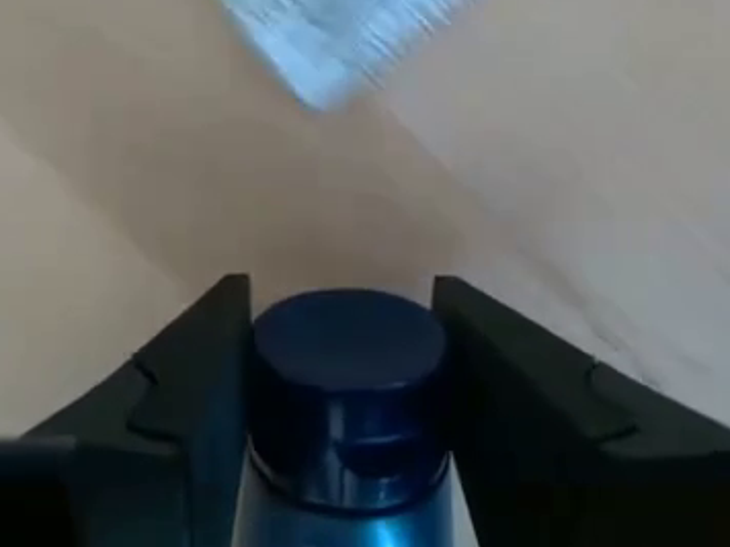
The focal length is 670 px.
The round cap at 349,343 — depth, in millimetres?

About 87 millimetres

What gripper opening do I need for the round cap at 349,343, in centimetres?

About 2.5 centimetres

